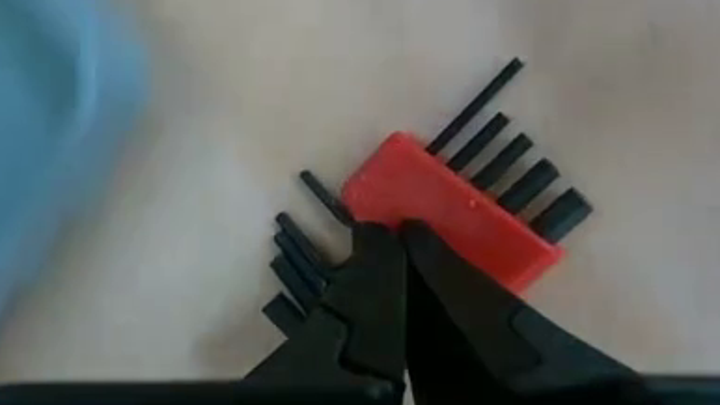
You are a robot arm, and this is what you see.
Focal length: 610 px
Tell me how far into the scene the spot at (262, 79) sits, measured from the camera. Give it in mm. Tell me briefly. Along the camera's viewing axis, the spot at (262, 79) is 101 mm out.
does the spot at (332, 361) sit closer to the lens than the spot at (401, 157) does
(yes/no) Yes.
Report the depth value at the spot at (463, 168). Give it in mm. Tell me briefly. The estimated depth of the spot at (463, 168) from the camera is 93 mm.
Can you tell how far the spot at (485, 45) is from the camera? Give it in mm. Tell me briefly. Seen from the camera, the spot at (485, 45) lies at a depth of 89 mm.
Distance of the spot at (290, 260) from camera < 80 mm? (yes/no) No.
